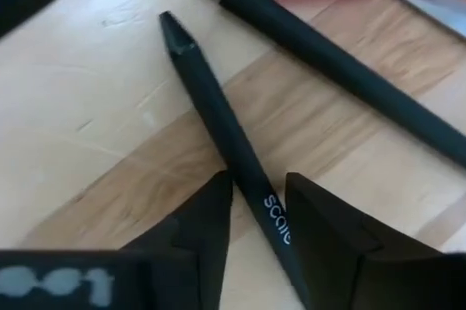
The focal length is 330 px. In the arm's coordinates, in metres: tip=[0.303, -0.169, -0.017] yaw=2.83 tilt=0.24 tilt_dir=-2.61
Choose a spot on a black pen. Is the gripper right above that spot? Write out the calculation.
Black pen: pixel (225, 130)
Going straight down, the gripper lands at: (259, 189)
Error right in the picture ≈ -0.013 m
Error up in the picture ≈ 0.022 m
Picture right, in the arm's axes = (cos(yaw), sin(yaw)) = (cos(2.83), sin(2.83)) = (-0.952, 0.307)
Picture up, in the arm's axes = (-sin(yaw), cos(yaw)) = (-0.307, -0.952)
Move = error right · picture right + error up · picture up = -0.013 · (-0.952, 0.307) + 0.022 · (-0.307, -0.952) = (0.006, -0.025) m
Goal = tip + move = (0.303, -0.169) + (0.006, -0.025) = (0.309, -0.194) m
Length of the move = √(0.006² + (-0.025)²) = 0.026 m
Lined up (within 0.02 m)? 0.026 ≥ 0.02, so no
